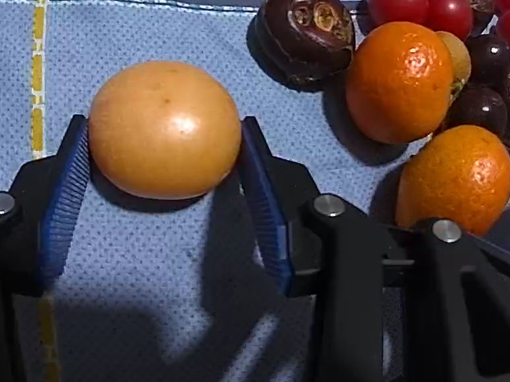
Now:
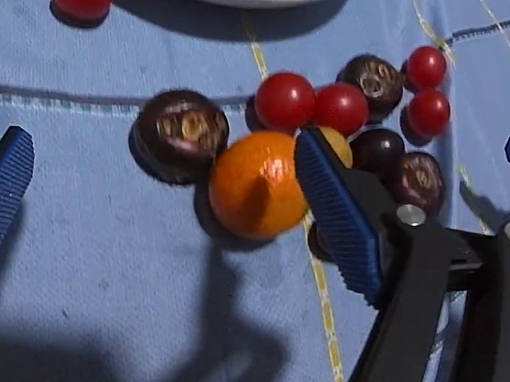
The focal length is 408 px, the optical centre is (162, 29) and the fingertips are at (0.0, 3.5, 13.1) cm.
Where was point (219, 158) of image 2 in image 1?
[358, 49]
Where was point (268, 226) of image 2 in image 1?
[422, 122]
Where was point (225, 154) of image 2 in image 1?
[365, 45]
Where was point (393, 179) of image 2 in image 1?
[502, 88]
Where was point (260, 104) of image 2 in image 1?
[375, 5]
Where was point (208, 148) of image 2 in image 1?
[343, 41]
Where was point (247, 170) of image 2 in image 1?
[397, 55]
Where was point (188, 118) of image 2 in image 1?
[319, 9]
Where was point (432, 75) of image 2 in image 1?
out of view
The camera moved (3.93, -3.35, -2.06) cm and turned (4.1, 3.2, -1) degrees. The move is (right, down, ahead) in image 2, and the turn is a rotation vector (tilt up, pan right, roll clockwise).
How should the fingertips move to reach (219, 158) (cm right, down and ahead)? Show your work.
In image 1: (358, 49)
Lens distortion: too large to triangulate
Depth ~ 15.3 cm
Right of the camera ~ 2.2 cm
Down from the camera ~ 5.1 cm
From the fingertips = (right, down, depth) - fingertips = (2.2, 5.1, 15.3) - (0.0, 3.5, 13.1) = (2.2, 1.6, 2.2) cm
Between the fingers? no
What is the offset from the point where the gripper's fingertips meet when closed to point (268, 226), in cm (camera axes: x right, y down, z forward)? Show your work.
In image 1: (422, 122)
Lens distortion: too large to triangulate
Depth ~ 13.8 cm
Right of the camera ~ 4.0 cm
Down from the camera ~ 7.5 cm
From the fingertips = (right, down, depth) - fingertips = (4.0, 7.5, 13.8) - (0.0, 3.5, 13.1) = (4.0, 4.0, 0.7) cm
Between the fingers? no
